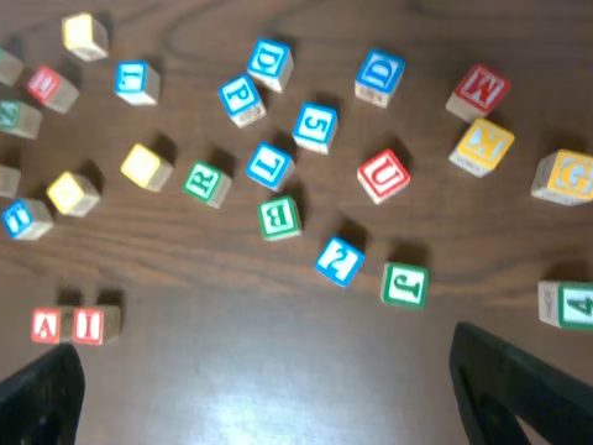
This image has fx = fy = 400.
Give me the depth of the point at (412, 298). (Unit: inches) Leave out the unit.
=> 12.4
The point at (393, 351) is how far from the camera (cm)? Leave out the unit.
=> 34.2
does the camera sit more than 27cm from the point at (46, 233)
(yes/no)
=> Yes.
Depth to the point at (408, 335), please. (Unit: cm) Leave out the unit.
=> 34.1
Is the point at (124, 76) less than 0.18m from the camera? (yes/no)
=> No.
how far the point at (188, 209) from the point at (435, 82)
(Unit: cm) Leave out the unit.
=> 24.7
